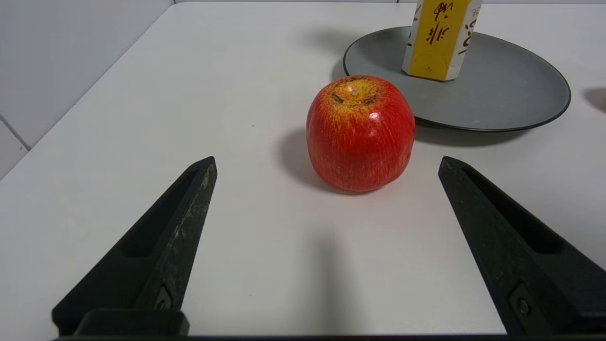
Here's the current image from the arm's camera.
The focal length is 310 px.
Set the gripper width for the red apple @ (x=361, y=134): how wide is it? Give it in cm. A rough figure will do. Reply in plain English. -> A gripper closing on the red apple @ (x=361, y=134) needs an opening of about 7 centimetres.
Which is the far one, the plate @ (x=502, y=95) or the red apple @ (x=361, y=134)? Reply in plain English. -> As for the plate @ (x=502, y=95) and the red apple @ (x=361, y=134), the farther away is the plate.
